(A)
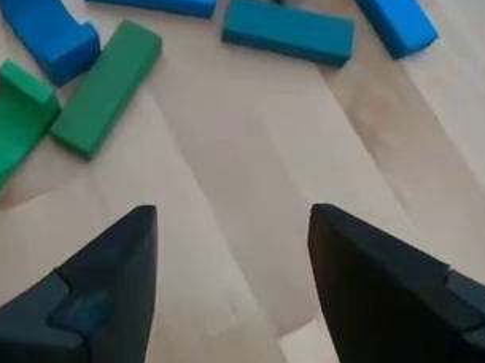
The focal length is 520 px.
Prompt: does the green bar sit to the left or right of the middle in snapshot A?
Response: Left.

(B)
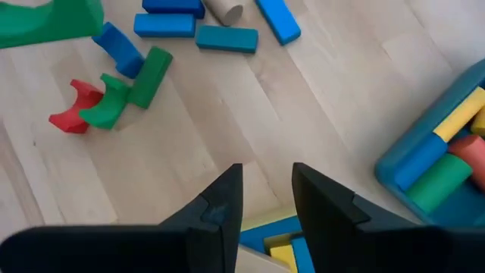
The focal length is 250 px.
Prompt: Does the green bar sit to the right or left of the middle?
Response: Right.

